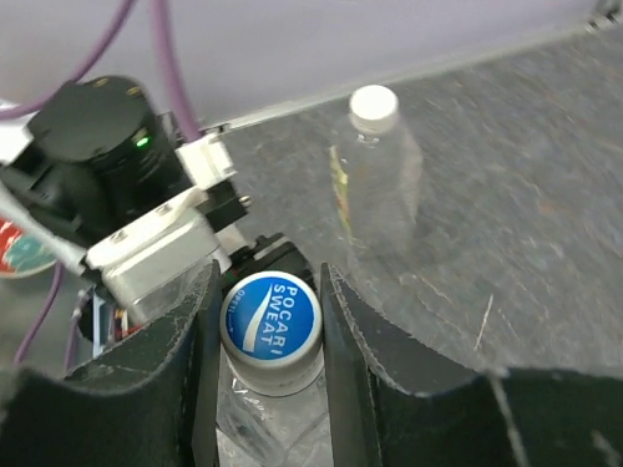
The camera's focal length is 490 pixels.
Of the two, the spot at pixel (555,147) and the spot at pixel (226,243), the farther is the spot at pixel (555,147).
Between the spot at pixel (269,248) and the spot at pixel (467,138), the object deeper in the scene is the spot at pixel (467,138).
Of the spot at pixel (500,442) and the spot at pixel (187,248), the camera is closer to the spot at pixel (500,442).
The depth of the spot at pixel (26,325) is 60.3cm.
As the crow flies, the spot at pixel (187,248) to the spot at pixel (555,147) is 60.7cm.
